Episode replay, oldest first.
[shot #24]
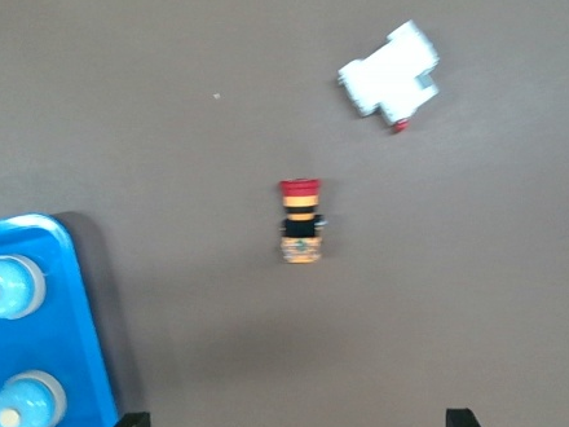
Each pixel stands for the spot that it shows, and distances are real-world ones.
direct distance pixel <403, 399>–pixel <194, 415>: 21.6 centimetres
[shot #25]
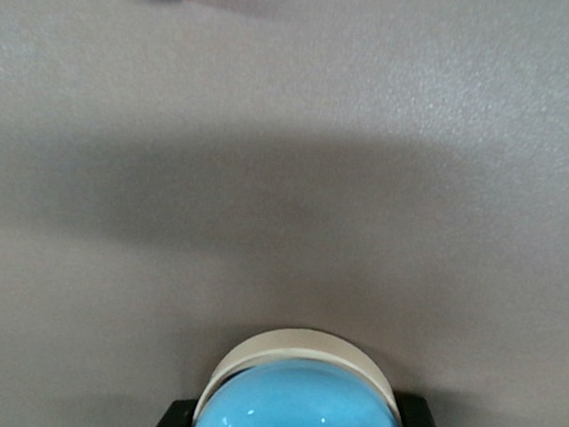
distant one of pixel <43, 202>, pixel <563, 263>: pixel <43, 202>
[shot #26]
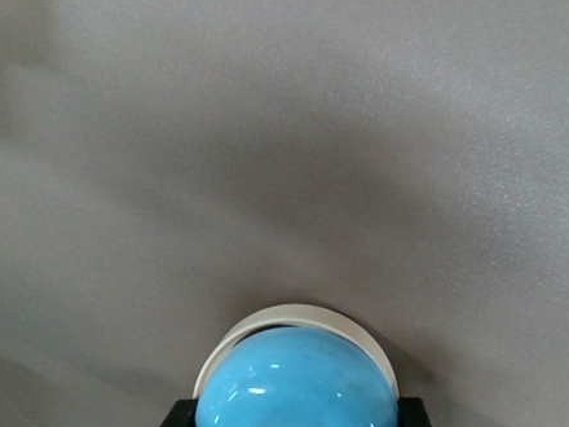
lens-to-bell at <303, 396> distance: 12.2 centimetres
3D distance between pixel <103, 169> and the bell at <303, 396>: 9.9 centimetres
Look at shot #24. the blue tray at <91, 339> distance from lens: 49.3 centimetres
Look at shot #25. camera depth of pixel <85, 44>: 14.6 centimetres
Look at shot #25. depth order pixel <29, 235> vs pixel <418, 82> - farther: pixel <29, 235>
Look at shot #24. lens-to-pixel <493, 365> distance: 47.6 centimetres
